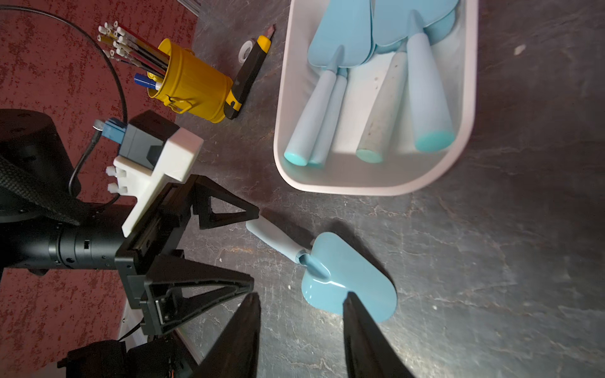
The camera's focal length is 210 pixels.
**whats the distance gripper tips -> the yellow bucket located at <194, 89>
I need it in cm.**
Right now, the yellow bucket located at <194, 89> is 37.2 centimeters from the gripper tips.

